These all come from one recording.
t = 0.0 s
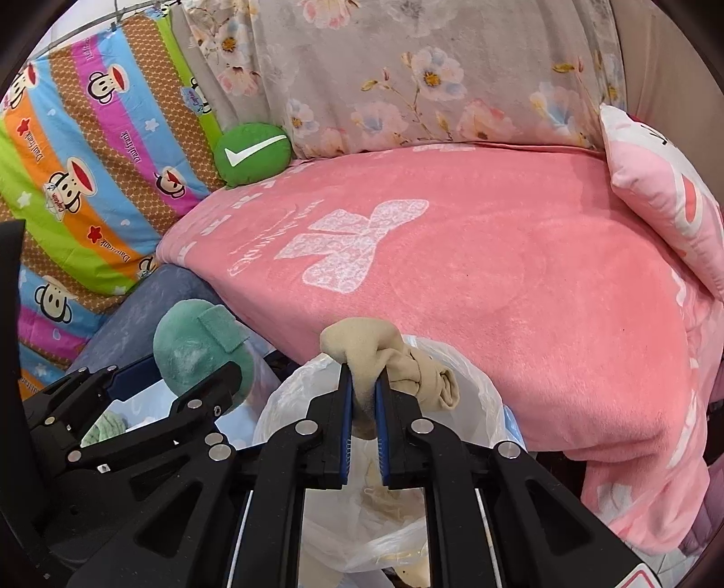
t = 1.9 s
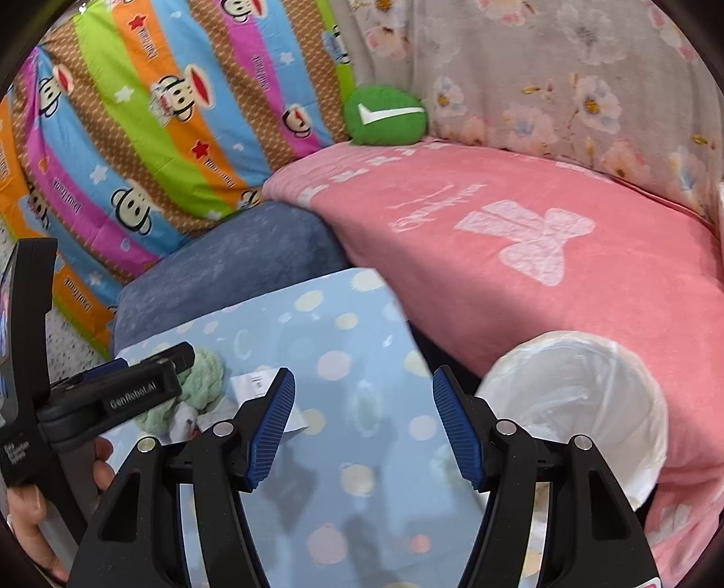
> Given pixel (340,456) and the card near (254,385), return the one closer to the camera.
Pixel (340,456), by the look of it.
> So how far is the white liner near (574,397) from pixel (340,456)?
Close to 33.9 centimetres.
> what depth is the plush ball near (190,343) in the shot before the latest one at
About 13.6 centimetres from the camera.
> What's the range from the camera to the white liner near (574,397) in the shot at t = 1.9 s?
That's 31.0 centimetres.
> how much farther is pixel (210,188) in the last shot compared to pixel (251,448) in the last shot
Pixel (210,188) in the last shot sits 73.6 centimetres further back.
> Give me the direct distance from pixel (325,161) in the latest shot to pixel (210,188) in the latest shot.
They're about 43.5 centimetres apart.
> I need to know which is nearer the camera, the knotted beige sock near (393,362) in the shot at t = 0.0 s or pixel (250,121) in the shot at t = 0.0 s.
The knotted beige sock near (393,362) in the shot at t = 0.0 s is closer.
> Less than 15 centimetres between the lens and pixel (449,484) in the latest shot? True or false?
false
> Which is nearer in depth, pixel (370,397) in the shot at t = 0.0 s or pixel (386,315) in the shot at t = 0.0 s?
Pixel (370,397) in the shot at t = 0.0 s, I think.
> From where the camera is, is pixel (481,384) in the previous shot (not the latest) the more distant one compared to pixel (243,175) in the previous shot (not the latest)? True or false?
false
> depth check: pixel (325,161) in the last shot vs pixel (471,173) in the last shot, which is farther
My answer is pixel (325,161) in the last shot.
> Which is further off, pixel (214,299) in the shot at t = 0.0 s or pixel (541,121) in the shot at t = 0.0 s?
It's pixel (214,299) in the shot at t = 0.0 s.
